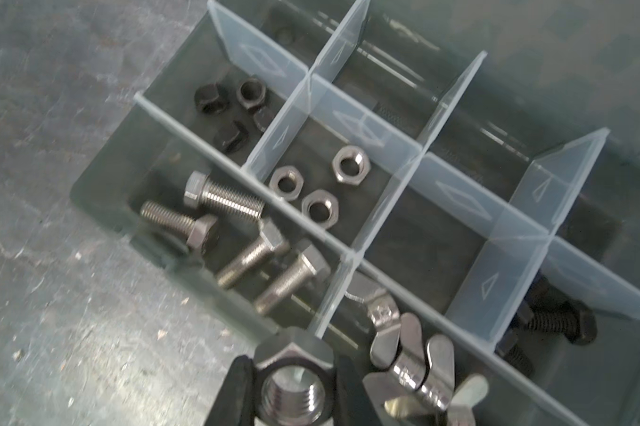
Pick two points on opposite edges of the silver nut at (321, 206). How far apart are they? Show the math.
Real size ≈ 2.5 cm
Endpoints: (306, 196), (338, 218)
Apparent size = √((338 - 306)² + (218 - 196)²) = 39 px
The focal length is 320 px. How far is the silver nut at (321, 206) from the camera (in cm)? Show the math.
Distance from the camera = focal length · real size / apparent size = 320 · 2.5 / 39 = 20.5 cm
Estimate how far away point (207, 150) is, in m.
0.167
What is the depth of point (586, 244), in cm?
20.8
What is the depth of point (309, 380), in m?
0.094
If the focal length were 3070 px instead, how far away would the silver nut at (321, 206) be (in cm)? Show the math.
Distance from the camera = focal length · real size / apparent size = 3070 · 2.5 / 39 = 196.8 cm
